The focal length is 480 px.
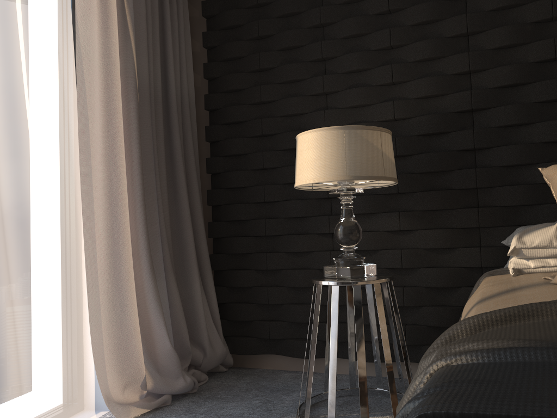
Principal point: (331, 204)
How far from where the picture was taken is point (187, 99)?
2933 mm

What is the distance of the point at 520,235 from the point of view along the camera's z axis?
6.37ft

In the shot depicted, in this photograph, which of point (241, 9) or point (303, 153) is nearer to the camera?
point (303, 153)

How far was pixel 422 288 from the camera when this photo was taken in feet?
8.19

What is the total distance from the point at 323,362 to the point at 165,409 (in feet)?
2.92

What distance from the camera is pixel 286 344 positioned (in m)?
2.76

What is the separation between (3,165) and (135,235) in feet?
2.23

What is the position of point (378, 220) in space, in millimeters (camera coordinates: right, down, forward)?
(256, 89, 2599)

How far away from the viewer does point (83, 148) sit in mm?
2088

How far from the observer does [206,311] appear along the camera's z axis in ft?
8.96

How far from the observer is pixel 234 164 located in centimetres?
294

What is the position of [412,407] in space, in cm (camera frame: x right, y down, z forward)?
(11, 29, 68)

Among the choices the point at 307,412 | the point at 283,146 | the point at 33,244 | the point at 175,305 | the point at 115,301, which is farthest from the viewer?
the point at 283,146

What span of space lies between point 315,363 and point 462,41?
195 cm

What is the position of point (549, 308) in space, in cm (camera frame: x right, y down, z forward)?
(44, 21, 96)

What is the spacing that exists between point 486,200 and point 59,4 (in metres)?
2.15

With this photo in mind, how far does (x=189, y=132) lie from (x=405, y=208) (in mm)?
1384

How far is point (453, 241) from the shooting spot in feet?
8.01

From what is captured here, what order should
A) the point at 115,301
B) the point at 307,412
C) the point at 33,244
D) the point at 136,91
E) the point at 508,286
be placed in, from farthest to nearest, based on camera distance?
1. the point at 136,91
2. the point at 115,301
3. the point at 307,412
4. the point at 33,244
5. the point at 508,286

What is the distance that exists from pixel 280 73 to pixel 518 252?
1683mm

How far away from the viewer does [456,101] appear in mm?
2467

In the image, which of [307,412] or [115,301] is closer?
[307,412]

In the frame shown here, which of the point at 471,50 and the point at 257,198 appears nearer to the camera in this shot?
the point at 471,50
